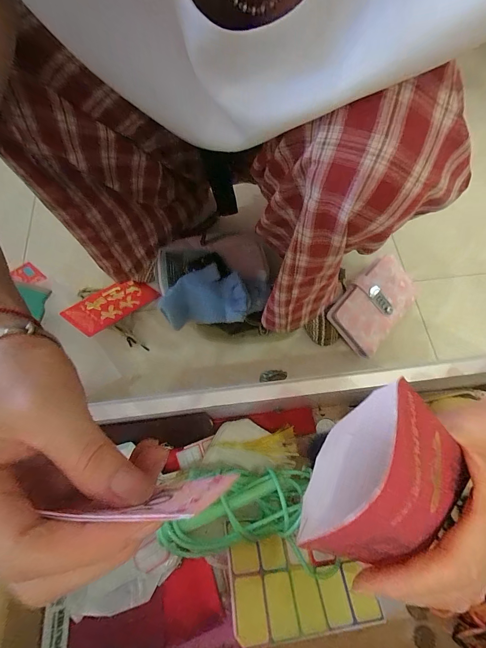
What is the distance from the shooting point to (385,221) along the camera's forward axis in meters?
0.211

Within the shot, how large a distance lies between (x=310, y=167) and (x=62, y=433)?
205 millimetres

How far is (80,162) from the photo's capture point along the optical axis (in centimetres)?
29.9

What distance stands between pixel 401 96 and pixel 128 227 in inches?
14.94

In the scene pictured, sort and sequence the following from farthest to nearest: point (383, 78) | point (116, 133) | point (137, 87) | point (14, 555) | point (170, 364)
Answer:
point (170, 364), point (116, 133), point (137, 87), point (383, 78), point (14, 555)

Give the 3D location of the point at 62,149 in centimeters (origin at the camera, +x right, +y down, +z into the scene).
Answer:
(-17.1, -16.6, 28.2)

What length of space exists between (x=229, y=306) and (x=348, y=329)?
20.9cm

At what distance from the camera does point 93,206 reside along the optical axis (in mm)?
372

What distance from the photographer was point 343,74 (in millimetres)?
154

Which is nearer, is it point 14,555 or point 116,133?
point 14,555

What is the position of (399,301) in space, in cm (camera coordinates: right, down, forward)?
(29.0, -4.1, 55.0)

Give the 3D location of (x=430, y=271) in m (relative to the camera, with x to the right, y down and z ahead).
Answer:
(0.390, -0.110, 0.619)

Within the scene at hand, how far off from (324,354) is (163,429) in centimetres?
33.6

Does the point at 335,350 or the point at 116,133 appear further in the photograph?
the point at 335,350

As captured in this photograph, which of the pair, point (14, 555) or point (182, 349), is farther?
point (182, 349)

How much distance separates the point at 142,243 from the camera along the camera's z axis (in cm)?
48.5

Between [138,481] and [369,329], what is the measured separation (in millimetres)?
482

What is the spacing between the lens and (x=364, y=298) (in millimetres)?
529

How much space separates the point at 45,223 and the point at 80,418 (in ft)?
1.968

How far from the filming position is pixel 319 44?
0.500 feet

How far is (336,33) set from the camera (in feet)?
0.484

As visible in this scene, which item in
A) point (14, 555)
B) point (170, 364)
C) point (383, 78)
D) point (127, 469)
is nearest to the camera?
point (14, 555)

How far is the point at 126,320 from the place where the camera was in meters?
0.584
